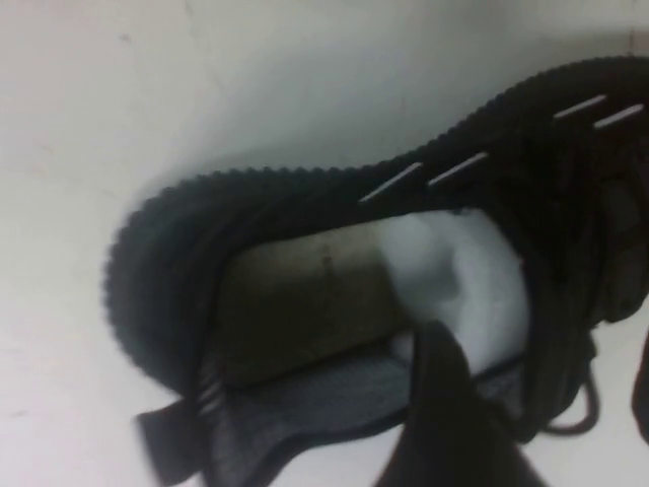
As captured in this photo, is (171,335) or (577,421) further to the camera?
(577,421)

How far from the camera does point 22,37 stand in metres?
0.153

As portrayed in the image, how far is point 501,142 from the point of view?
182 mm

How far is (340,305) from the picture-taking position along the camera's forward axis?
0.186 m

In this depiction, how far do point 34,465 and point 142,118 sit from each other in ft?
0.344

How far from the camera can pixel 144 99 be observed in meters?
0.164

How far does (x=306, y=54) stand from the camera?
0.175 m

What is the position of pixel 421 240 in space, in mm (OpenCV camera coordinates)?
(32, -3, 183)

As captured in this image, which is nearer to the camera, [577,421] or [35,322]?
[35,322]

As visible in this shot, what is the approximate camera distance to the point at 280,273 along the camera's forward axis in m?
0.178

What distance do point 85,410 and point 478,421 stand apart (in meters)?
0.134

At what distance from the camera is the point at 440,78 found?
19.0cm

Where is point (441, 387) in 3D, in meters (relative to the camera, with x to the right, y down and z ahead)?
(0.018, 0.020, 0.090)

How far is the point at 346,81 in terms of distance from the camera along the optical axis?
0.181 m

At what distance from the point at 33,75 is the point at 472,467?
141 millimetres

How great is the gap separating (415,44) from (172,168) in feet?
0.267
